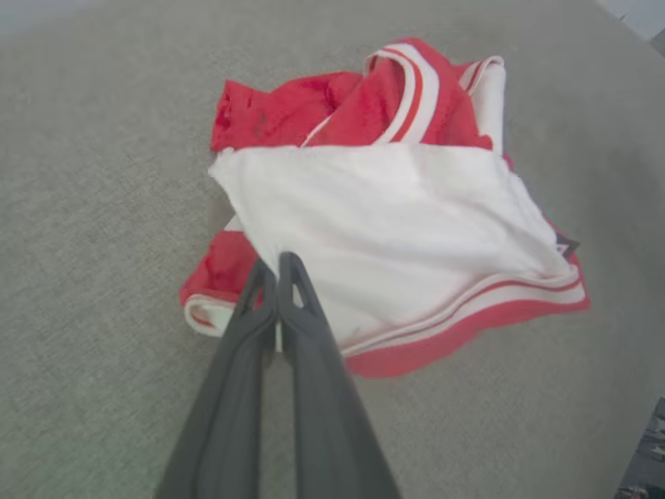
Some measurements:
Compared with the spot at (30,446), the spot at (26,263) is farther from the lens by 2.4 cm.
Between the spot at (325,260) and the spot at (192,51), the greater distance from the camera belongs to the spot at (192,51).
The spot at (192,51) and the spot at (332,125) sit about 14.0 cm from each other.
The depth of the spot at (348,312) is 12.0 cm.
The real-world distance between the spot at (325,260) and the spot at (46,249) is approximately 14.6 cm.
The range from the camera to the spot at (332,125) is 16.5 cm.
